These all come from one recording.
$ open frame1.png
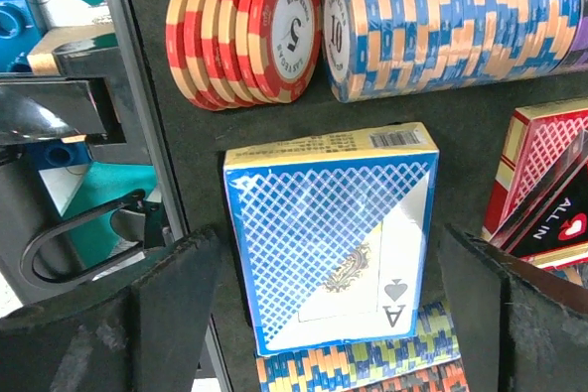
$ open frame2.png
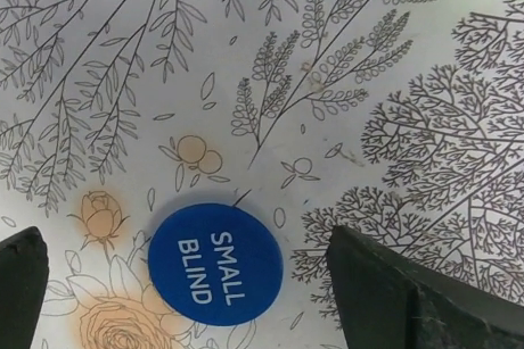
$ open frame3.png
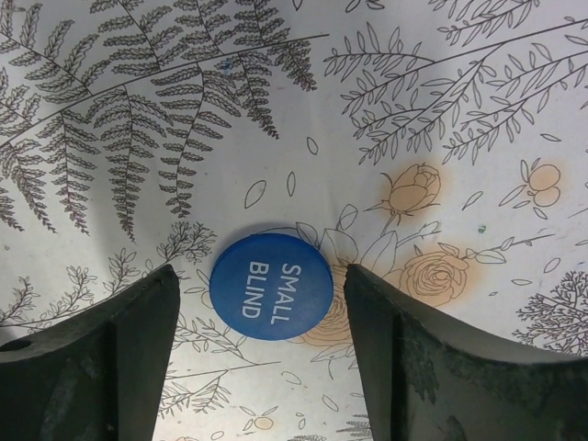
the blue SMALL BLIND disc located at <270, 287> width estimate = 5cm.
